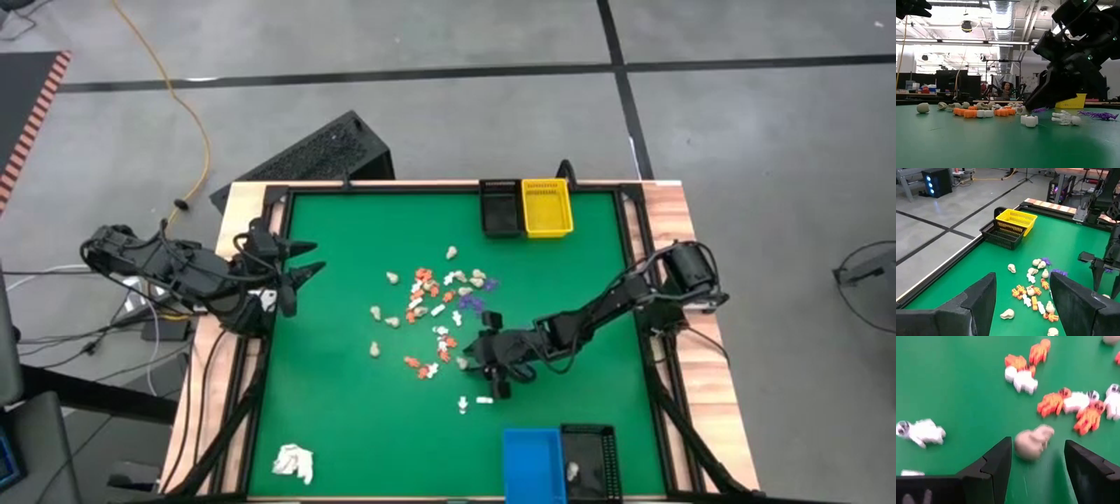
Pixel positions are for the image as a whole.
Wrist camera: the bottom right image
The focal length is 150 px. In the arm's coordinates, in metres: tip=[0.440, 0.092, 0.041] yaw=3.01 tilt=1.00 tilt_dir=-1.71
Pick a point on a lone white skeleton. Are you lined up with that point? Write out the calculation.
Lone white skeleton: at (919, 431)
Going straight down, the gripper lands at: (1038, 446)
Error right in the picture ~ -0.091 m
Error up in the picture ~ 0.012 m
Picture right, in the arm's axes = (cos(yaw), sin(yaw)) = (cos(3.01), sin(3.01)) = (-0.991, 0.131)
Picture up, in the arm's axes = (-sin(yaw), cos(yaw)) = (-0.131, -0.991)
Move = error right * picture right + error up * picture up = -0.091 * (-0.991, 0.131) + 0.012 * (-0.131, -0.991) = (0.089, -0.024) m
Goal = tip + move = (0.440, 0.092) + (0.089, -0.024) = (0.529, 0.068) m
Length of the move = sqrt(0.089**2 + (-0.024)**2) = 0.092 m
Lined up (within 0.02 m)? 0.092 >= 0.02, so no
